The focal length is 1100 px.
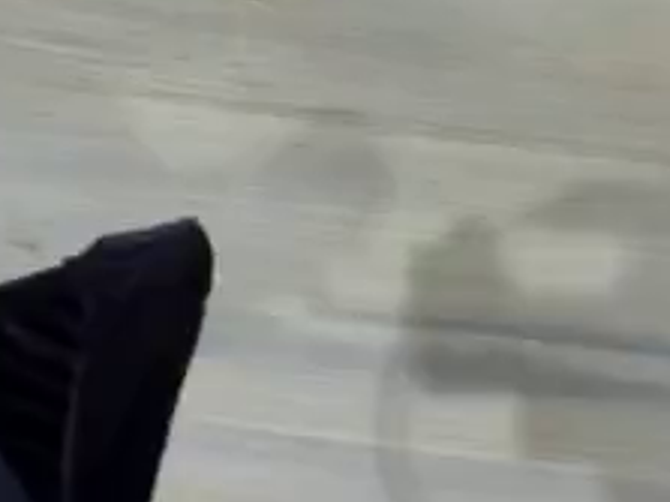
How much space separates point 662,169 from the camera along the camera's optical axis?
0.50m

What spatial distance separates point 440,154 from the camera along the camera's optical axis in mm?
510

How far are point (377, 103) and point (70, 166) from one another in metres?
0.15

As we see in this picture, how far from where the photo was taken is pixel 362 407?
51.7 cm

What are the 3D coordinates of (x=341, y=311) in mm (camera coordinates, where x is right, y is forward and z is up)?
(4, 517, -27)

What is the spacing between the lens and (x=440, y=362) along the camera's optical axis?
1.679 feet

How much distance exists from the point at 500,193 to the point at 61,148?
207mm

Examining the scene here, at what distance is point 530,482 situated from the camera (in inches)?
20.00

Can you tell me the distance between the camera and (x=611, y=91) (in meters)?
0.50

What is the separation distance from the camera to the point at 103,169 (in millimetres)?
529

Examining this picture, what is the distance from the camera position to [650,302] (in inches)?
19.66

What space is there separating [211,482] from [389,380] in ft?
0.31

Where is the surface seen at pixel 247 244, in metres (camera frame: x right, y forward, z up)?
(-0.040, 0.521, 0.003)

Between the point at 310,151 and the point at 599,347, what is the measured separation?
162 millimetres

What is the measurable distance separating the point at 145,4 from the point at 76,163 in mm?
82

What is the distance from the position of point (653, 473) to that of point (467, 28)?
22.3 centimetres

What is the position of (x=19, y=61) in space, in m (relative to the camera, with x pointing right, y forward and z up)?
(-0.148, 0.533, 0.090)

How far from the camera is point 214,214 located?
523 millimetres
